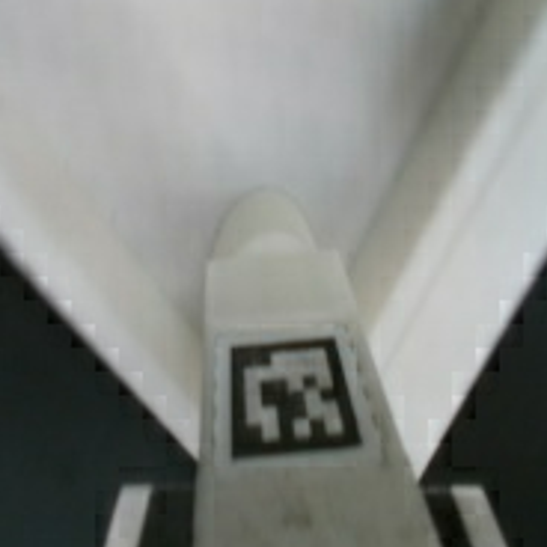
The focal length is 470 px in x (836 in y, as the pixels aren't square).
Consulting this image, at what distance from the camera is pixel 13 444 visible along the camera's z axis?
0.143m

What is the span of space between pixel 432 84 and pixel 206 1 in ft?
0.214

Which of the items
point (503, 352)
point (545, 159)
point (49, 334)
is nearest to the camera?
point (545, 159)

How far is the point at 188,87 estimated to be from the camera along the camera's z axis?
0.419 feet

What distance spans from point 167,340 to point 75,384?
0.119ft

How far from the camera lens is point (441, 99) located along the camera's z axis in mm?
137

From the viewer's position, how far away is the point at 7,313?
5.30 inches

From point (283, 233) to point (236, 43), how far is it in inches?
1.25

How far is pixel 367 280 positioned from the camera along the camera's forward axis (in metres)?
0.136

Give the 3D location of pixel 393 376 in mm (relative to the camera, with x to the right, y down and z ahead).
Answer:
(31, 15, 123)

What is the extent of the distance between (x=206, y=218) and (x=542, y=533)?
0.140m

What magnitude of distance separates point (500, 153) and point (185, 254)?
0.085m

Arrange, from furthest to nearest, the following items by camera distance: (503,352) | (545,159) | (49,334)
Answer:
(503,352) > (49,334) > (545,159)

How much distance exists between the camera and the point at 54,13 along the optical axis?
0.393ft

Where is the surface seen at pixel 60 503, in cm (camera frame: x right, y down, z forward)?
(-6.7, 4.1, 14.9)

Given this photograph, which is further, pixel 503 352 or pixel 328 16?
pixel 503 352

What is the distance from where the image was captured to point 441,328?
0.122 m

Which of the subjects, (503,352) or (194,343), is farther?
(503,352)

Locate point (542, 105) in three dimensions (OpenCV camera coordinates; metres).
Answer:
(0.064, -0.023, 0.114)

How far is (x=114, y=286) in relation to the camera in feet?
0.389

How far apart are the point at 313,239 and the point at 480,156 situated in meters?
0.045

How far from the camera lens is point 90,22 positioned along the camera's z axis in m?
0.121

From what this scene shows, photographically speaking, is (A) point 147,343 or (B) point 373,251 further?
(B) point 373,251
